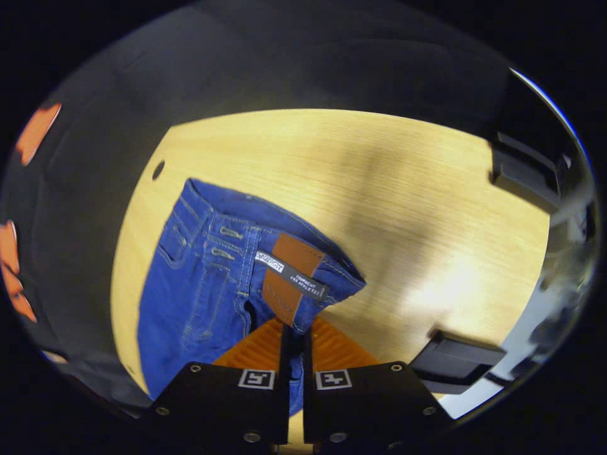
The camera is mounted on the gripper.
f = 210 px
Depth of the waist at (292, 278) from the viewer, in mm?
113 mm
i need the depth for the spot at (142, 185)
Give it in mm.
373 mm
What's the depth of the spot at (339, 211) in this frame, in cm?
16.1 cm
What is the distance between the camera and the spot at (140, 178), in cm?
39.9 cm
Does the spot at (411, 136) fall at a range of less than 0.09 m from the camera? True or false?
false
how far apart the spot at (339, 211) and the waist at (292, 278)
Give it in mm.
77 mm
